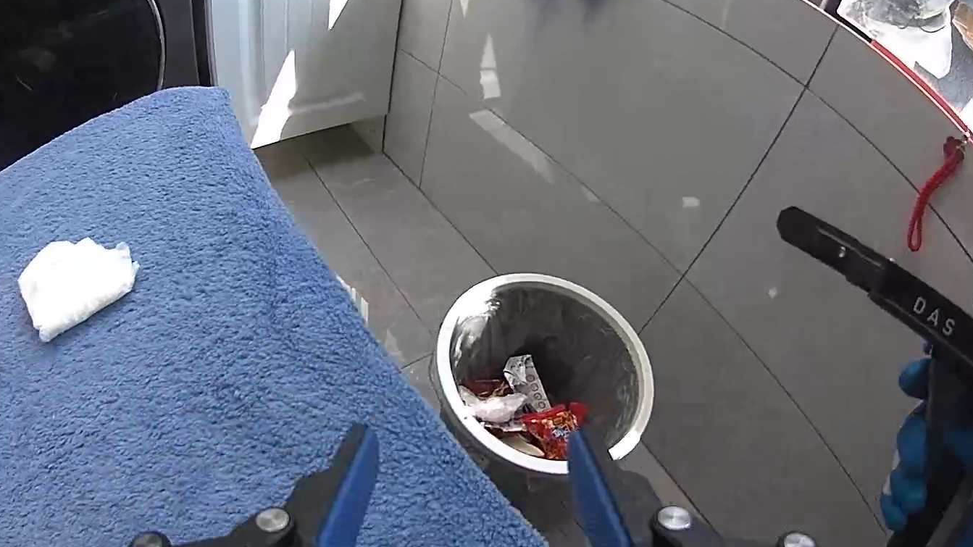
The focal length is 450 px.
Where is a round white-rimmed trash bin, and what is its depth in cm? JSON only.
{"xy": [586, 350], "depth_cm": 57.2}
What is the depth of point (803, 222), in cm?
15.7
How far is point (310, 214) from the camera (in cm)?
91.0
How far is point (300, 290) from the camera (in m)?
0.21
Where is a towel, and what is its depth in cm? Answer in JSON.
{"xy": [183, 409], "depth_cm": 16.4}
